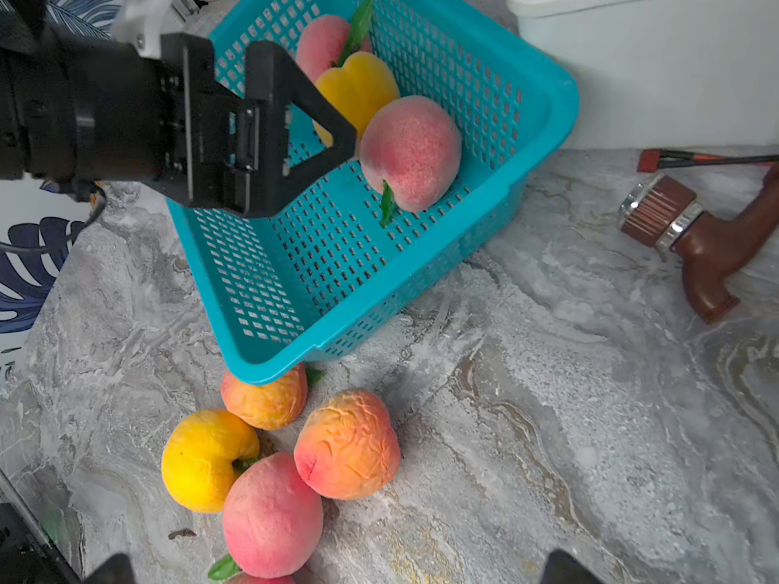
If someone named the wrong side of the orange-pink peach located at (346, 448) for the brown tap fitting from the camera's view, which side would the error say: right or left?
left
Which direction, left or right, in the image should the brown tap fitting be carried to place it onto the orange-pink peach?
left
